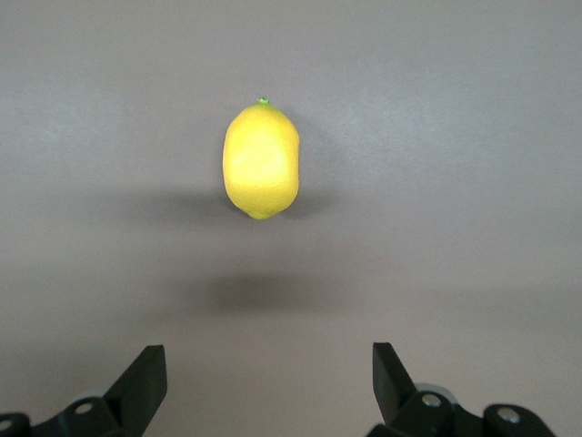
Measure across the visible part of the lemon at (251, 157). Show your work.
Physical size ≈ 5.3 cm
Edges: (223, 157), (297, 159)
Size in the image = √((297 − 223)² + (159 − 157)²) = 74 px
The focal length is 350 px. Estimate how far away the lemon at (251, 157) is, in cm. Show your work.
Distance from the camera = focal length × physical size ÷ size in the image = 350 × 5.3 ÷ 74 = 25.1 cm
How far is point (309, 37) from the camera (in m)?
0.28
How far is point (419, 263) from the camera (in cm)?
30.4
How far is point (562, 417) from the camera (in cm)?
31.7
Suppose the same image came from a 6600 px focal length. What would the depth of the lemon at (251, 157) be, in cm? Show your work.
Distance from the camera = focal length × physical size ÷ size in the image = 6600 × 5.3 ÷ 74 = 472.7 cm
